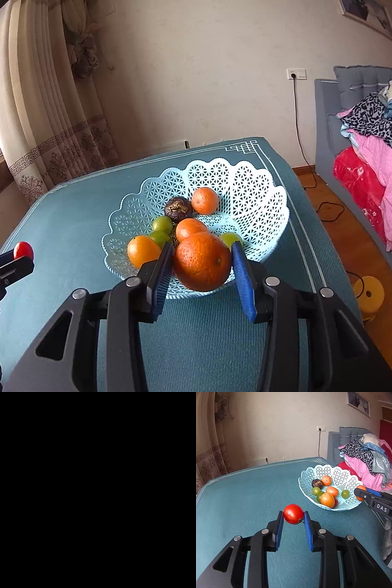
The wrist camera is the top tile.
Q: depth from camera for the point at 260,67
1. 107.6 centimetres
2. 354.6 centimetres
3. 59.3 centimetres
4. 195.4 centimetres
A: 1
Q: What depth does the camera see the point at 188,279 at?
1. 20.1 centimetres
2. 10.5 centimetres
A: 2
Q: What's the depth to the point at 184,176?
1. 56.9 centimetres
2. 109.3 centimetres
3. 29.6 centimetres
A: 3
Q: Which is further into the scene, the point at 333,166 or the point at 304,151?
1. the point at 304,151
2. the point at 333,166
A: 1
